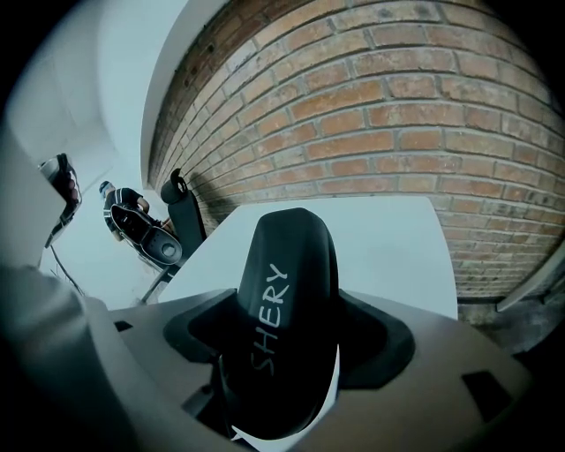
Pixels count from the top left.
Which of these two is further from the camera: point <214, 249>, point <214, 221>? Point <214, 221>
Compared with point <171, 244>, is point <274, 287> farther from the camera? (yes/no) No
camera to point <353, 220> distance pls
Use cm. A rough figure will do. 33 cm
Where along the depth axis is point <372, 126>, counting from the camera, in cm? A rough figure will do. 23 cm
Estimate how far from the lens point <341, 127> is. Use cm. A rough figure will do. 27 cm
